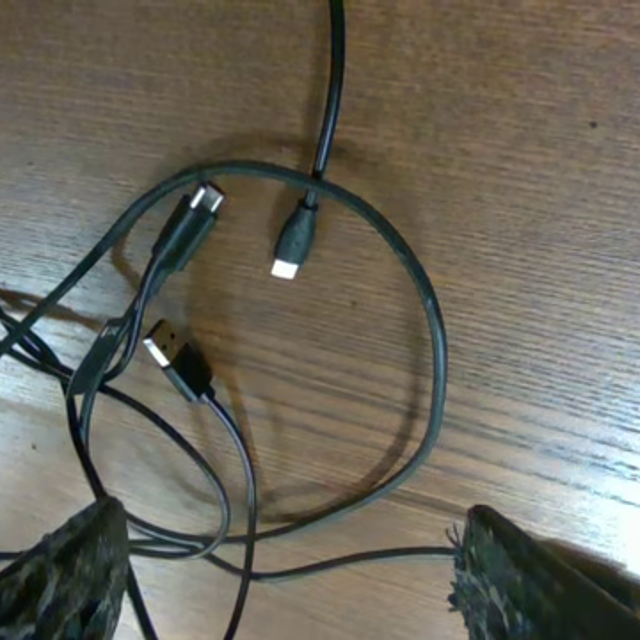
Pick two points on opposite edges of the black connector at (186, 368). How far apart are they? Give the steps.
Real span ~ 3.4 cm
Opposite edges: (153, 328), (211, 397)
Span in the image = sqrt((211 - 153)**2 + (397 - 328)**2) = 90 px
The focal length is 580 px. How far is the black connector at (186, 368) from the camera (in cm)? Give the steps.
Distance from the camera = focal length * real span / span in the image = 580 * 3.4 / 90 = 21.9 cm
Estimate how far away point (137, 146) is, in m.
0.187
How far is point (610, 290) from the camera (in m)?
0.162
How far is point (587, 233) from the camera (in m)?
0.157
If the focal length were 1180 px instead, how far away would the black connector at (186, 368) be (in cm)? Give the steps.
Distance from the camera = focal length * real span / span in the image = 1180 * 3.4 / 90 = 44.6 cm
